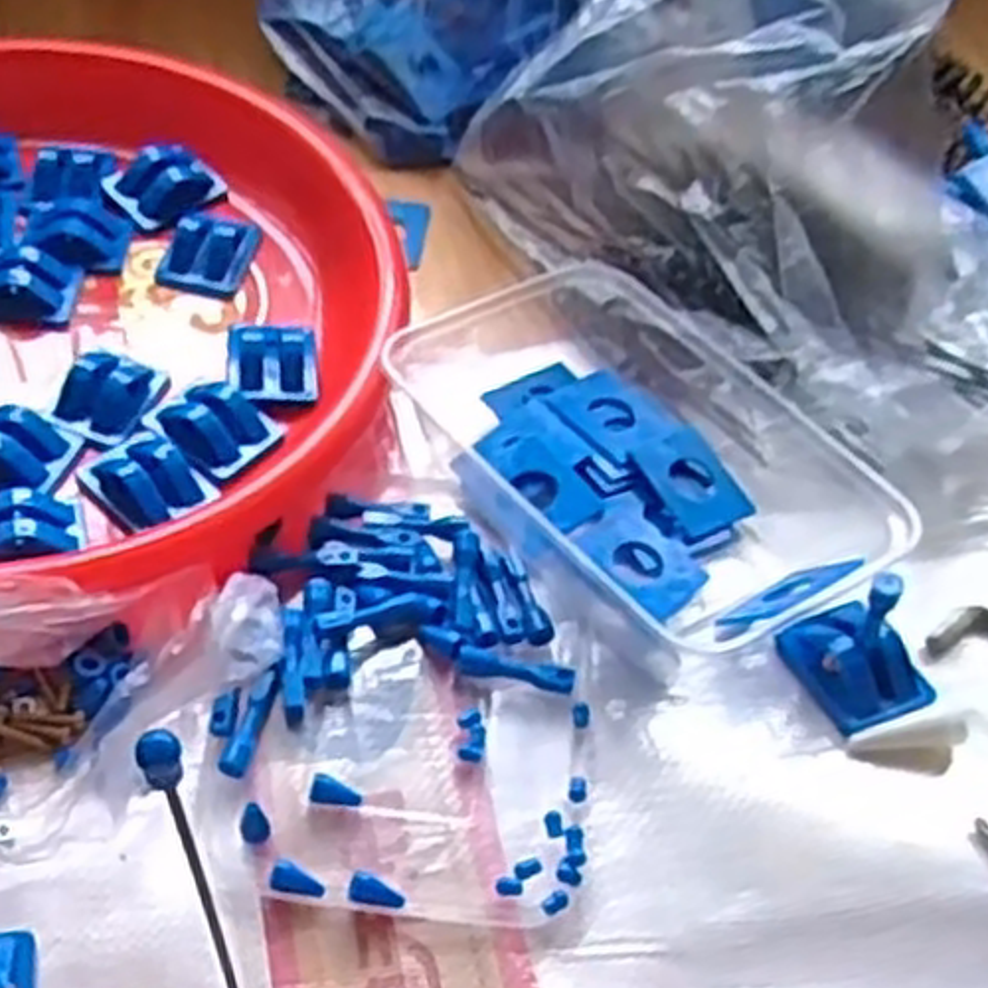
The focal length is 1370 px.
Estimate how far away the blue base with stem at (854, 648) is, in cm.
43.4
